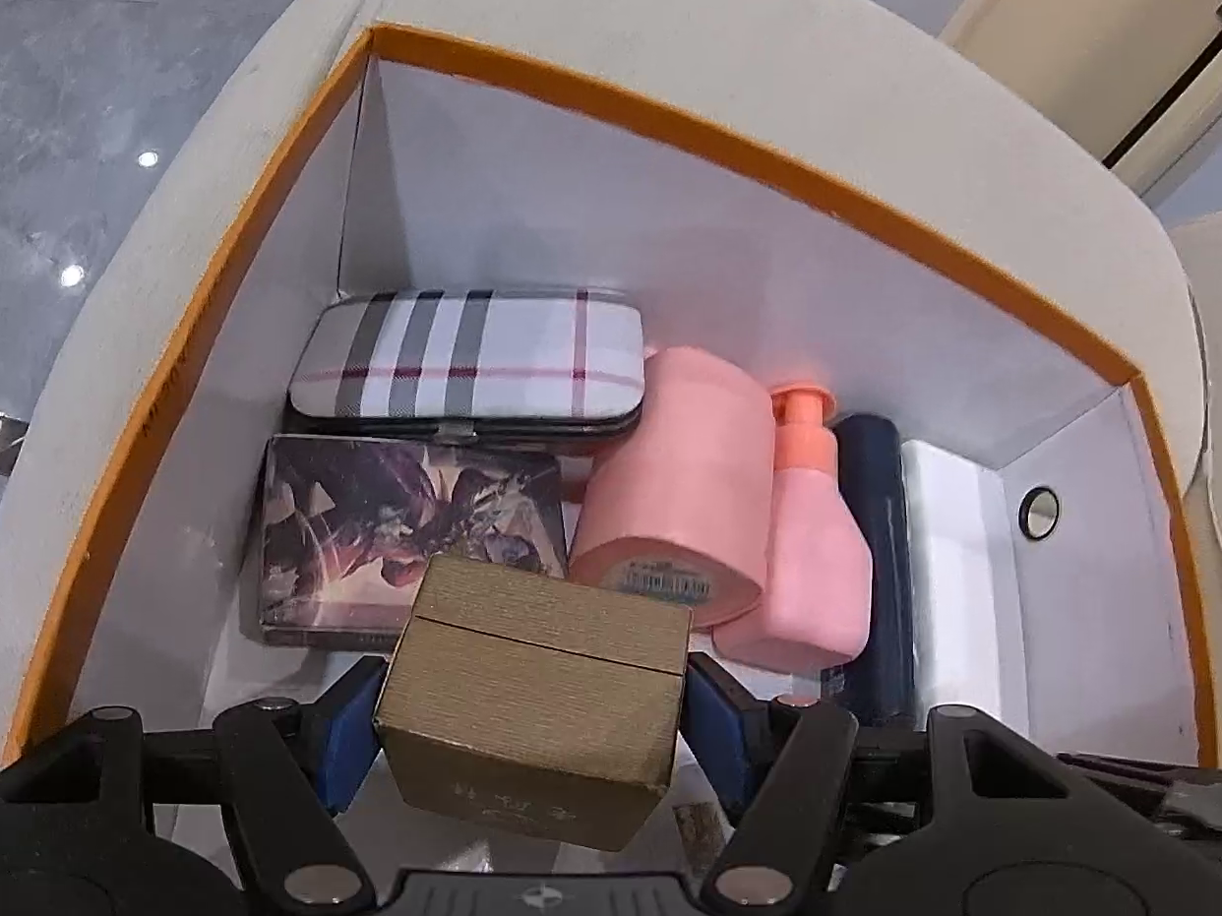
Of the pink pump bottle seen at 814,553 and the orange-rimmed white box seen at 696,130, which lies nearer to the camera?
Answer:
The orange-rimmed white box.
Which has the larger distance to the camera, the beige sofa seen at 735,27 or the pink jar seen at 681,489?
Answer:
The beige sofa is deeper.
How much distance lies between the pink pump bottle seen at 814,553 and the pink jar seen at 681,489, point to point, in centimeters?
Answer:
approx 5.1 centimeters
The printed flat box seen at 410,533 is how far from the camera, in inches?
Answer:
Maybe 7.3 inches.
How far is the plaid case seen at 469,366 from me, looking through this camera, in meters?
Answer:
0.192 meters or so.
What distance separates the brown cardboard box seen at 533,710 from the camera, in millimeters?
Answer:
Its depth is about 124 millimeters.
